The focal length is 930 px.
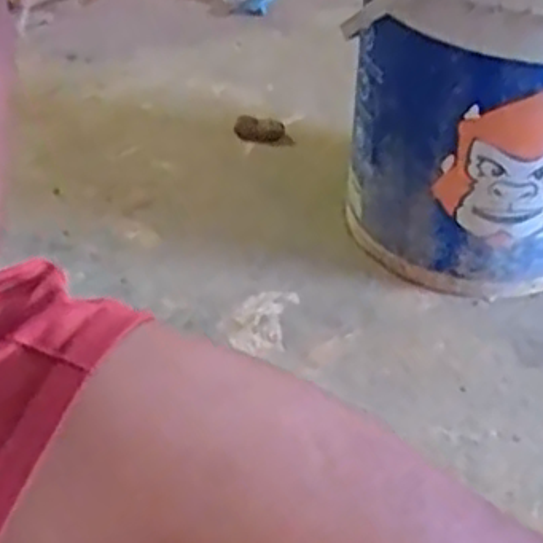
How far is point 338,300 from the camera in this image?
89.8cm

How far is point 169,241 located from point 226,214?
0.080m

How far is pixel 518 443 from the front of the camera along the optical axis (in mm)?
765

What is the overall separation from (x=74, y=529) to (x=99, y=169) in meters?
0.703

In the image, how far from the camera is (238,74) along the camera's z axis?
49.61 inches

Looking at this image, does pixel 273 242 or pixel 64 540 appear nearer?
pixel 64 540

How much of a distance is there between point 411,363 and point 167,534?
0.471m

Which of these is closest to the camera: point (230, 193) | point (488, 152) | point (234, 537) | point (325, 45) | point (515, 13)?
point (234, 537)

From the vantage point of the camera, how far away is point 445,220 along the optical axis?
0.866 metres

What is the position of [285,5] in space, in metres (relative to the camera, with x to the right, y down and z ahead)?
(0.024, -0.432, 1.522)

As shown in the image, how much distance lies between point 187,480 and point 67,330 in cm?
8.9

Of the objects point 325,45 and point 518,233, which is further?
point 325,45

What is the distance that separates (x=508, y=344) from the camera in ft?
2.903

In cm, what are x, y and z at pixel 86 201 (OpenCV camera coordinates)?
(-19.8, -7.5, 102.1)

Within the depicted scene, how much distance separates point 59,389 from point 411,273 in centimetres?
57.2

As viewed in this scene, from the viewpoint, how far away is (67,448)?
40.6 centimetres

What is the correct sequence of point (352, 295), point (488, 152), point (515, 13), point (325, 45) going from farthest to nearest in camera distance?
1. point (325, 45)
2. point (352, 295)
3. point (488, 152)
4. point (515, 13)

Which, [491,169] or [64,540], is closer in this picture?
[64,540]

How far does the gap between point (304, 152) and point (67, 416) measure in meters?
0.756

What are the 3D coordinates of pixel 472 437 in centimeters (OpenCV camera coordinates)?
(16.8, 13.9, 77.1)

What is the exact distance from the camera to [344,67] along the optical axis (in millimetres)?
1445

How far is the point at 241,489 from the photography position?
397mm

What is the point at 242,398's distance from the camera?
0.418 meters
